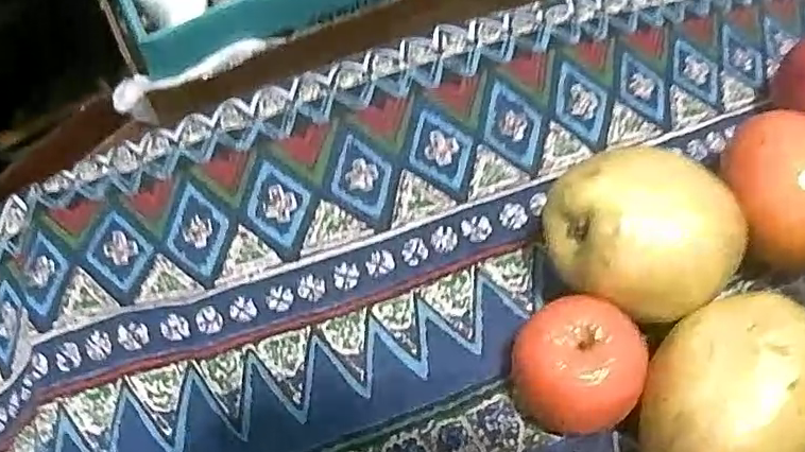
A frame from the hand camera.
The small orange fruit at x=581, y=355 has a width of 4.4 centimetres.
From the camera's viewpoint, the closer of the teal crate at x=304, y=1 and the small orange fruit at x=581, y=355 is the small orange fruit.
